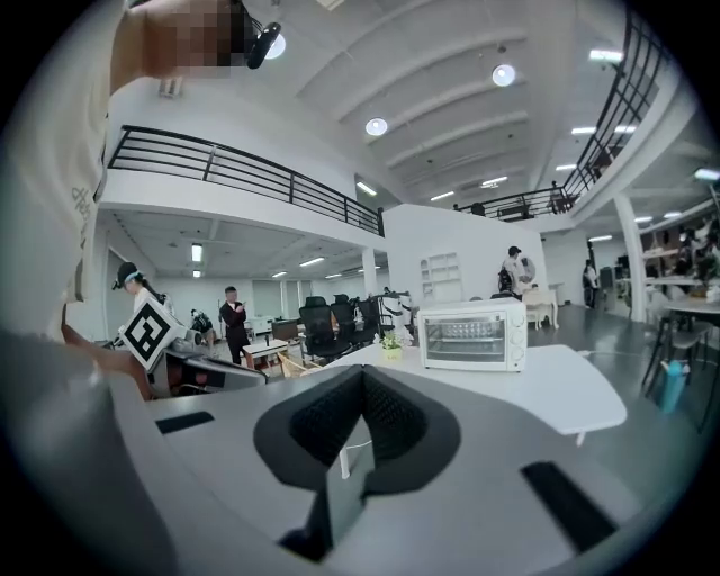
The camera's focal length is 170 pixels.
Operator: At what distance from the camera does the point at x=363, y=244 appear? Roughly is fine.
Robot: Maybe 14 feet.
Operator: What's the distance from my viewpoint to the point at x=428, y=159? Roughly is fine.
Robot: Approximately 18 feet.
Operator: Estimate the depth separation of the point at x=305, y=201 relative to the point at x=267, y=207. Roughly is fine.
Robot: Looks like 3 feet.
